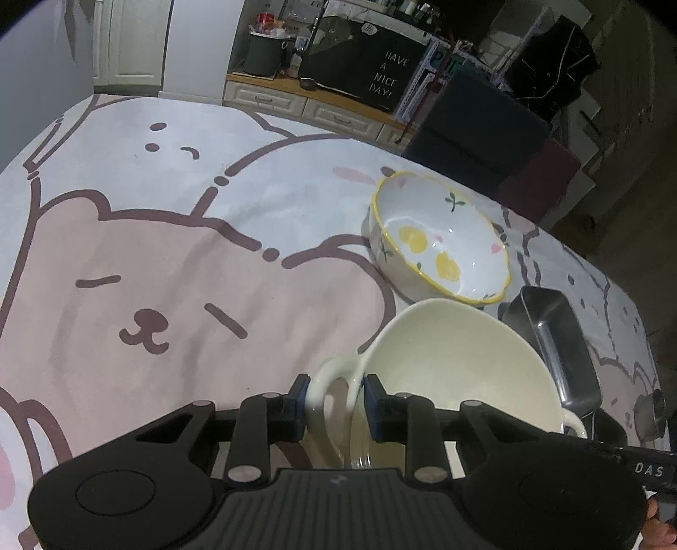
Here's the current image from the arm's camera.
Operator: Say the depth of the spot at (273, 307). Reply in plain English.
Robot: In this image, the depth of the spot at (273, 307) is roughly 21.7 cm.
Operator: So how far away from us is the spot at (343, 180) in this picture? Reply in plain English.
Robot: The spot at (343, 180) lies at roughly 31.7 cm from the camera.
Operator: What is the true 3D distance from the spot at (273, 307) to the spot at (575, 186)? Reply in plain English.
Robot: The straight-line distance between the spot at (273, 307) and the spot at (575, 186) is 259.1 cm.
Operator: Depth of the spot at (575, 186) from the viewer? Reply in plain English.
Robot: The distance from the camera to the spot at (575, 186) comes out to 176.9 cm.
Operator: farther from camera: the spot at (317, 229) or the spot at (226, 98)? Reply in plain English.
Robot: Of the pair the spot at (317, 229) and the spot at (226, 98), the one farther out is the spot at (226, 98).
